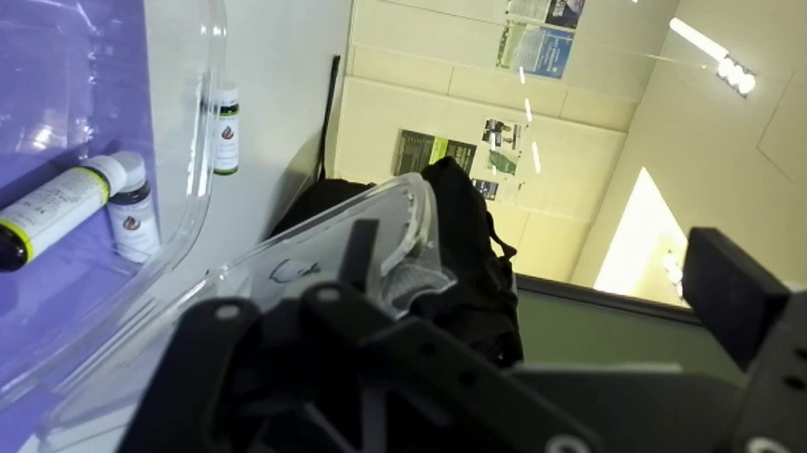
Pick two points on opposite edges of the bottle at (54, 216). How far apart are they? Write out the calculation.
Physical size ≈ 2.4 cm
Edges: (38, 188), (65, 234)
Size in the image = √((65 - 38)² + (234 - 188)²) = 53 px
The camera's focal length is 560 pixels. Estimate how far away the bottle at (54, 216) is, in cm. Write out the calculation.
Depth = focal length · physical size / size in the image = 560 · 2.4 / 53 = 25.4 cm
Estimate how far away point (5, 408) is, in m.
0.285
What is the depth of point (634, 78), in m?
4.739
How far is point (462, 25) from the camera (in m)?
4.639
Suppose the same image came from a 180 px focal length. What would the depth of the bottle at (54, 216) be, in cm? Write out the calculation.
Depth = focal length · physical size / size in the image = 180 · 2.4 / 53 = 8.2 cm
